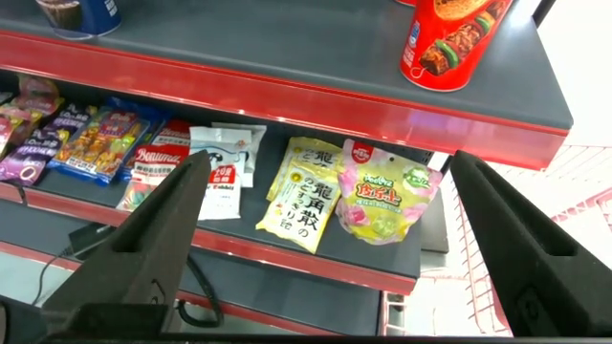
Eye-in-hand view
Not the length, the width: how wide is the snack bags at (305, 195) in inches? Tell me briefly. About 4.7 inches across.
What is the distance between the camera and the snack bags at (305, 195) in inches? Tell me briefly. Estimated at 26.4 inches.
